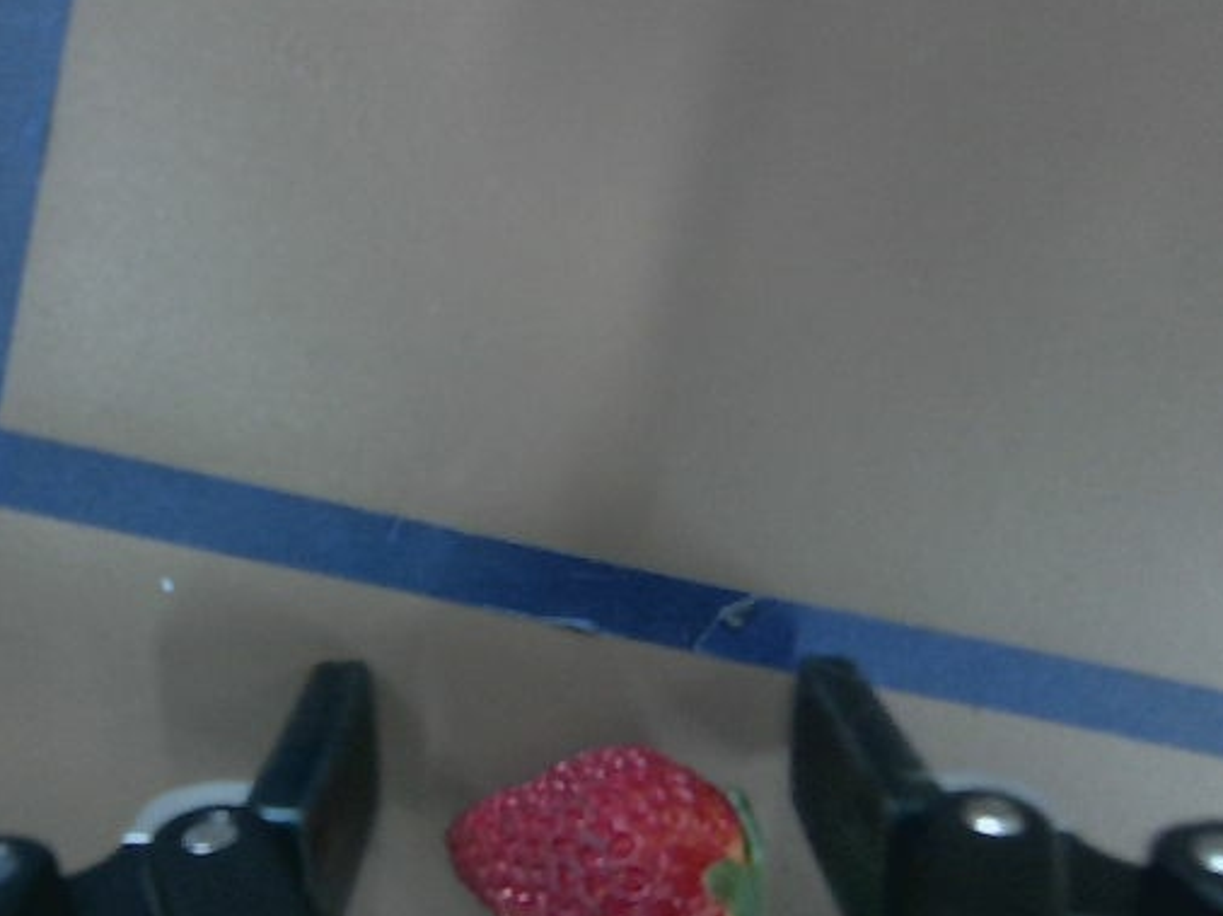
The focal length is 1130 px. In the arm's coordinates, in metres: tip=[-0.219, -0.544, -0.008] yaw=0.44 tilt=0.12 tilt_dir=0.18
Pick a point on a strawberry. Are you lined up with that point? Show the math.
Strawberry: at (615, 864)
Spot straight below the gripper: (584, 722)
Offset right in the picture ≈ -0.001 m
Offset up in the picture ≈ -0.003 m
Picture right, in the arm's axes = (cos(yaw), sin(yaw)) = (cos(0.44), sin(0.44)) = (0.905, 0.426)
Picture up, in the arm's axes = (-sin(yaw), cos(yaw)) = (-0.426, 0.905)
Move = offset right × picture right + offset up × picture up = -0.001 × (0.905, 0.426) + (-0.003) × (-0.426, 0.905) = (0.000, -0.003) m
New position = tip + move = (-0.219, -0.544) + (0.000, -0.003) = (-0.219, -0.547) m
Length of the move = √(0.000² + (-0.003)²) = 0.003 m
Lined up (within 0.02 m)? 0.003 < 0.02, so yes
